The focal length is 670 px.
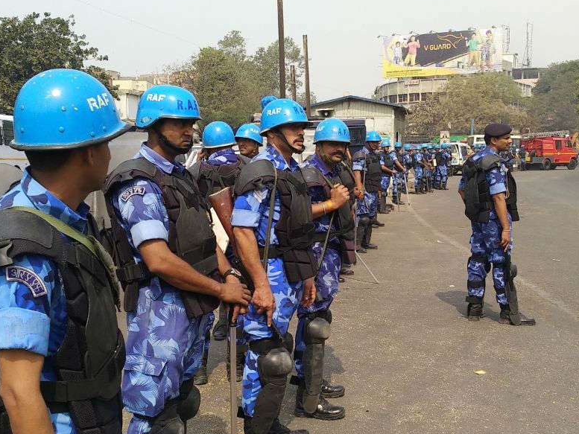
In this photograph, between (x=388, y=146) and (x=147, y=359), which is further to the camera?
(x=388, y=146)

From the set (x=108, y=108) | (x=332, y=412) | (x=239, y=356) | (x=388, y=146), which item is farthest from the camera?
(x=388, y=146)

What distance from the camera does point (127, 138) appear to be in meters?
8.79

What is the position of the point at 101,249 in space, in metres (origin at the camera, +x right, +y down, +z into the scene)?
(-0.52, 0.09, 1.84)

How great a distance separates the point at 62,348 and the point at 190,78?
5475 cm

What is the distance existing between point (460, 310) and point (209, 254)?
475cm

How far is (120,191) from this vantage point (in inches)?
112

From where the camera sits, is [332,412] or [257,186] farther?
[332,412]

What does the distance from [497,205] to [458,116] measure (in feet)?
239

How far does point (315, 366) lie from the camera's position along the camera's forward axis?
13.8 feet

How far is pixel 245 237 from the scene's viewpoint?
347 cm

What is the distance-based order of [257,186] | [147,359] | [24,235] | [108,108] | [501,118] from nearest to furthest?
[24,235] < [108,108] < [147,359] < [257,186] < [501,118]

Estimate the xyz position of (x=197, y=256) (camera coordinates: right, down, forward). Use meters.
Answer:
(-0.40, 0.17, 2.91)

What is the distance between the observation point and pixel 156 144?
3.08 metres

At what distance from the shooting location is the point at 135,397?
9.01ft

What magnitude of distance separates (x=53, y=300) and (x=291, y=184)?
84.4 inches

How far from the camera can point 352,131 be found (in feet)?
67.0

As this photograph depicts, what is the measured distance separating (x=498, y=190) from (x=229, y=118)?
153ft

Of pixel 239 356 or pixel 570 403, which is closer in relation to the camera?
pixel 570 403

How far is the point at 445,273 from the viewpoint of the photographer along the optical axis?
9256mm

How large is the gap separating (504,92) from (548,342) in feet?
260

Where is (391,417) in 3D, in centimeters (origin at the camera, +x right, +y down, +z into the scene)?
(66, 130, 426)

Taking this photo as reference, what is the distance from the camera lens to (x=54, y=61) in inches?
1345
